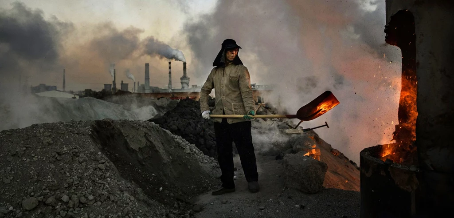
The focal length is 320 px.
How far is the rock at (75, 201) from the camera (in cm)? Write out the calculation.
Opposite edges: (73, 194), (76, 208)
Real size ≈ 16.1 cm
Apparent size = √((76 − 73)² + (208 − 194)²) = 14 px
Depth = focal length × real size / apparent size = 320 × 16.1 / 14 = 368.0 cm
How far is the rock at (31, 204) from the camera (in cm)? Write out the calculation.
Opposite edges: (21, 203), (38, 203)
Real size ≈ 18.6 cm
Apparent size = 38 − 21 = 17 px
Depth = focal length × real size / apparent size = 320 × 18.6 / 17 = 350.1 cm
